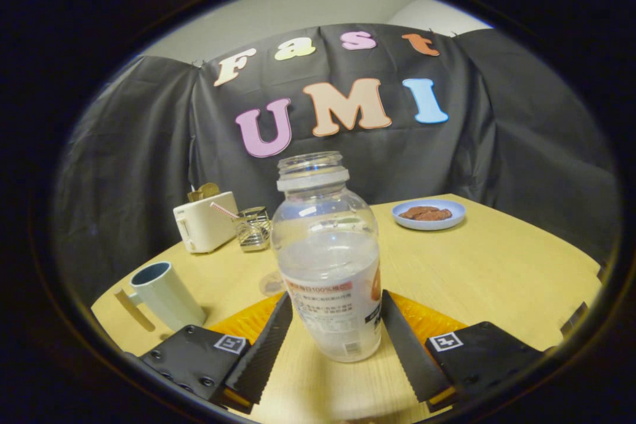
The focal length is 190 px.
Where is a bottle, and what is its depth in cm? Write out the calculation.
Location: (325, 228)
Endpoints: (276, 259), (378, 254)
Size in the image = sqrt((378 - 276)^2 + (259 - 254)^2) = 102 px
Physical size ≈ 5.4 cm
Depth = focal length * physical size / size in the image = 190 * 5.4 / 102 = 10.1 cm
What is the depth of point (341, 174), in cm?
9.8
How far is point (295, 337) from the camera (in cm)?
17.1
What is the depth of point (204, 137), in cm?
80.7
